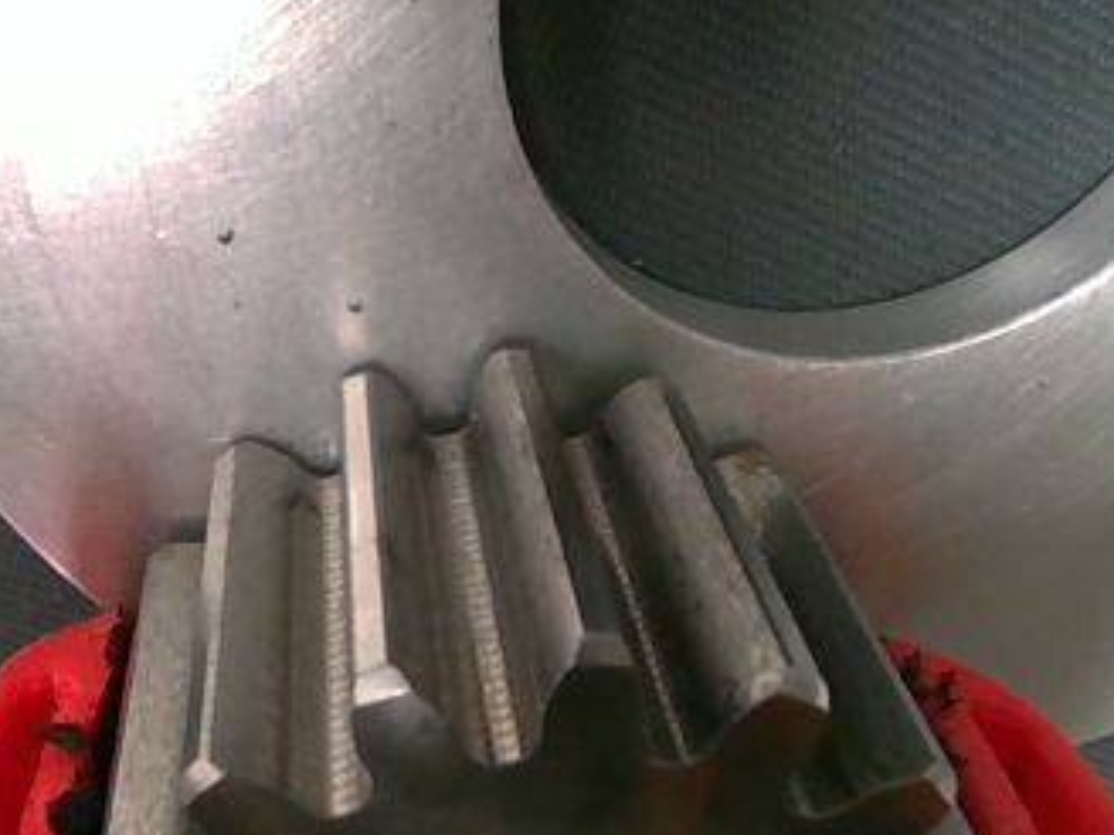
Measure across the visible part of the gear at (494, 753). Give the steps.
Physical span ≈ 4.5 cm
Edge pixels: (120, 753), (939, 753)
Span in pixels = 939 - 120 = 819 px
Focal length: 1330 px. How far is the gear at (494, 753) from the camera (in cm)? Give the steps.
Distance from the camera = focal length * physical span / span in pixels = 1330 * 4.5 / 819 = 7.3 cm
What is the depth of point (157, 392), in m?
0.088
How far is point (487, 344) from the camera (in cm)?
8.8
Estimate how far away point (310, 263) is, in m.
0.084
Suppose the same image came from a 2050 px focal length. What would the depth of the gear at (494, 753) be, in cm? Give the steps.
Distance from the camera = focal length * physical span / span in pixels = 2050 * 4.5 / 819 = 11.3 cm
